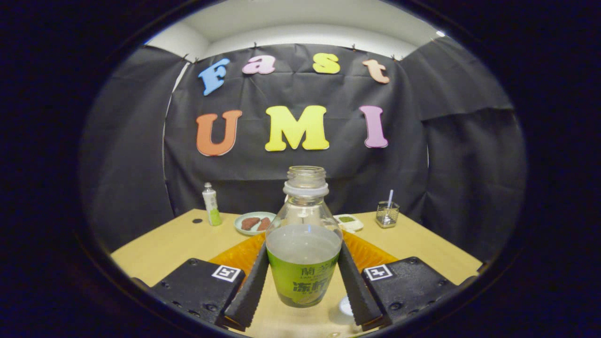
**From the viewpoint of this shot, is the pale plate @ column 250, row 232 under 0.36 metres away?**
no

**From the viewpoint of this shot, is the bottle @ column 304, row 243 under 0.2 metres away?**
yes

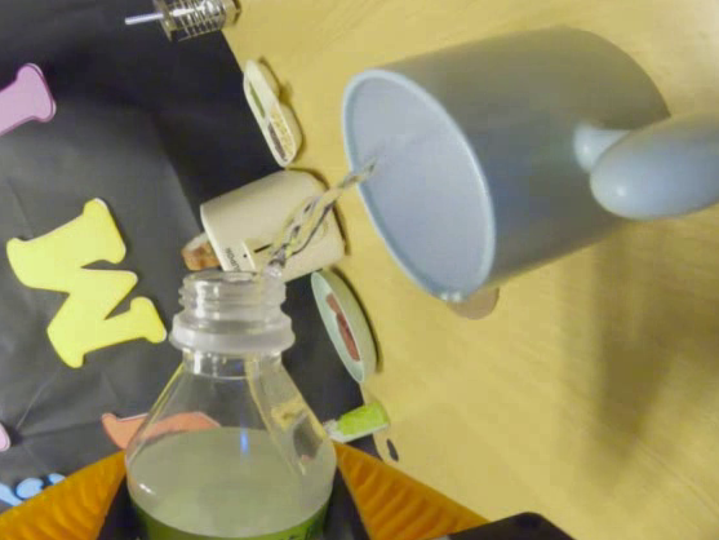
**From the viewpoint of this shot, is the light blue mug @ column 492, row 160 under 0.05 metres away?**
no

**From the viewpoint of this shot, is pixel column 199, row 88 under 0.3 metres away?**
no

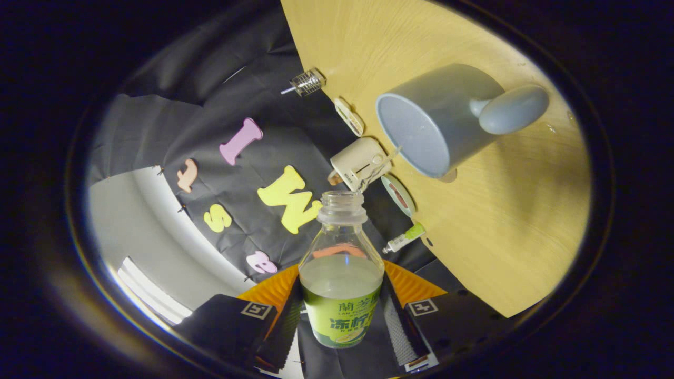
**From the viewpoint of this shot, is the green label @ column 341, row 318 under 0.05 metres away?**
no

**From the viewpoint of this shot, is pixel column 378, row 228 under 2 metres away?**
yes

